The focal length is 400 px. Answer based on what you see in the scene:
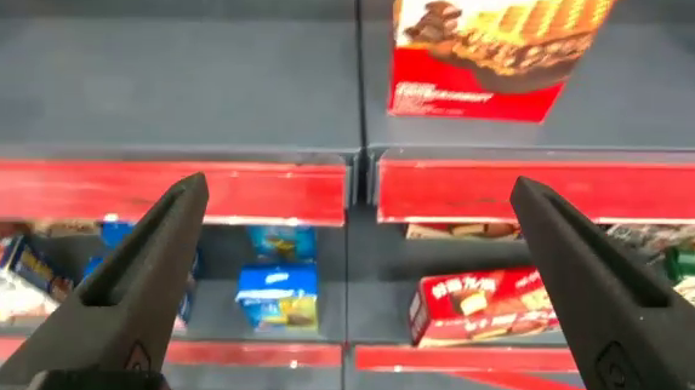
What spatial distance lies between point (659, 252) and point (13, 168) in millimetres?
666

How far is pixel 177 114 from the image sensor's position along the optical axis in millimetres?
249

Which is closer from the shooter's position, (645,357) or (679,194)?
(645,357)

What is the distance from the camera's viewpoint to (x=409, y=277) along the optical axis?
0.624 metres

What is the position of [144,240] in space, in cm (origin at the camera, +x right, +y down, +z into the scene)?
(-4.7, 1.1, 9.0)

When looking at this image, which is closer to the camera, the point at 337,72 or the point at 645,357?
the point at 645,357

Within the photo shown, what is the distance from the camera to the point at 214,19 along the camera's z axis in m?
0.310

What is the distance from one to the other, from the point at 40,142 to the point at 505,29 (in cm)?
27.2

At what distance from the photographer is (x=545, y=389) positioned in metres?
0.837

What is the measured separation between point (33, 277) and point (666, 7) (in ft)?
2.393

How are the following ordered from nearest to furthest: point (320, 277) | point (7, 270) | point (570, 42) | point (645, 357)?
point (645, 357)
point (570, 42)
point (7, 270)
point (320, 277)

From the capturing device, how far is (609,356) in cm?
8.2

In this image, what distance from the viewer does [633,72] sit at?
27.7 centimetres

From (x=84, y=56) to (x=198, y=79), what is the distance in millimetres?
94

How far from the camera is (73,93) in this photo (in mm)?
259

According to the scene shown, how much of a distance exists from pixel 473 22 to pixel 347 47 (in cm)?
11.6

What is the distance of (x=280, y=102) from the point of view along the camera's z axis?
0.258m

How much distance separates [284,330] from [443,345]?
0.229 m

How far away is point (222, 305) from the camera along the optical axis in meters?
0.587

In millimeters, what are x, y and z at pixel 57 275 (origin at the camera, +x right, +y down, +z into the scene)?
(-410, 114, 536)

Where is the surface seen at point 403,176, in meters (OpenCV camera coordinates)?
(0.032, -0.011, 0.233)

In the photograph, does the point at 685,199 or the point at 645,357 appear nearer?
the point at 645,357

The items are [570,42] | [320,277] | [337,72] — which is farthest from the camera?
[320,277]
